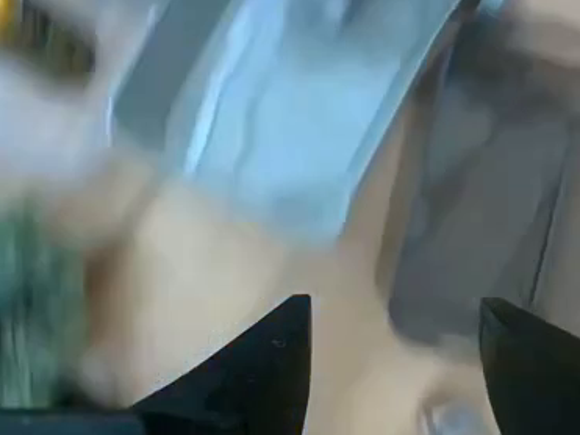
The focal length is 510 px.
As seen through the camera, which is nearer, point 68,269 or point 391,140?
point 68,269

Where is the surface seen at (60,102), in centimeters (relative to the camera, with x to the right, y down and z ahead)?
(-15.2, -7.6, 35.4)

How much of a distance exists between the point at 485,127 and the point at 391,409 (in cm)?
21.7

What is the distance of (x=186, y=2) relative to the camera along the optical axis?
0.300 meters

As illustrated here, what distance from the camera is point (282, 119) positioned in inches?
14.01

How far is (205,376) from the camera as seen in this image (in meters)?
0.070

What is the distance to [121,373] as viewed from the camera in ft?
1.181

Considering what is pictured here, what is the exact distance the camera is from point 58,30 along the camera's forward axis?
298mm

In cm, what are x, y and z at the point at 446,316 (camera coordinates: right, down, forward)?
(11.5, 7.3, 36.1)

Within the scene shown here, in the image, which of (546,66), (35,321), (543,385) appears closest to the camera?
(543,385)

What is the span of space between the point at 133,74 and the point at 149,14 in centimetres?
8.7

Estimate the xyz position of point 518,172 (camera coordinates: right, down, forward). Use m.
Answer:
(0.168, -0.033, 0.360)

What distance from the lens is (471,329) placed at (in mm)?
361

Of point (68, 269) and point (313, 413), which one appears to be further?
point (313, 413)

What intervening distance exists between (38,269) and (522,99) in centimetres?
33.3

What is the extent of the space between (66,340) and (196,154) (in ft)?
0.464

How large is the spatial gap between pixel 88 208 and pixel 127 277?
5.3 centimetres

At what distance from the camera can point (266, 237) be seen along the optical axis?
35.8cm

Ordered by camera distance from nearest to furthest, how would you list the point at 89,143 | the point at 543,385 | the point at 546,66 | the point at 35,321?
the point at 543,385 < the point at 35,321 < the point at 546,66 < the point at 89,143

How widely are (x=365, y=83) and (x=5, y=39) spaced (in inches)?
8.39

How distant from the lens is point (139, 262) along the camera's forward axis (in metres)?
0.358

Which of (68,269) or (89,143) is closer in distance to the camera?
(68,269)

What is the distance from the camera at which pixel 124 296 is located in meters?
0.358
